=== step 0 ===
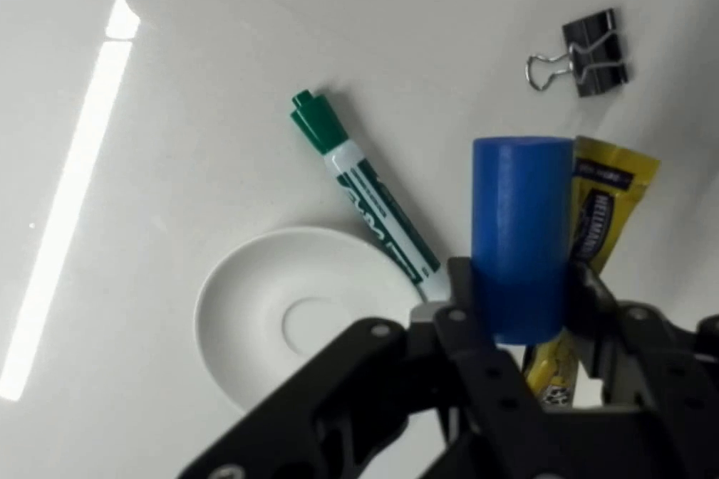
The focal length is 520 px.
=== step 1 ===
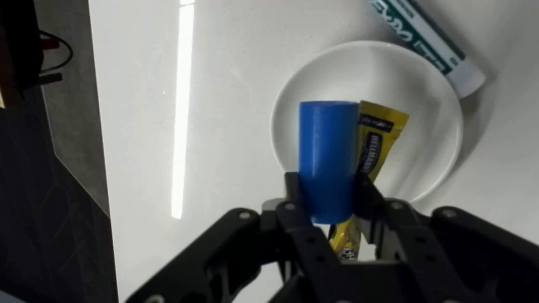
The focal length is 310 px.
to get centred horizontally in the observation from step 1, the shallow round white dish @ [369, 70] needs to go left.
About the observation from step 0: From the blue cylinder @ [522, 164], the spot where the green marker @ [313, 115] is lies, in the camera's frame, 7.7 cm to the left, 3.2 cm up and 8.5 cm forward.
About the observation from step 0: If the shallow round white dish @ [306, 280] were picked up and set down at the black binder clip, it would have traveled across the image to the right.
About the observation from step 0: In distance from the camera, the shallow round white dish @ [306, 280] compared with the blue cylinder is farther.
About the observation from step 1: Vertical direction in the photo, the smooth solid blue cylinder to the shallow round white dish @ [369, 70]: up.
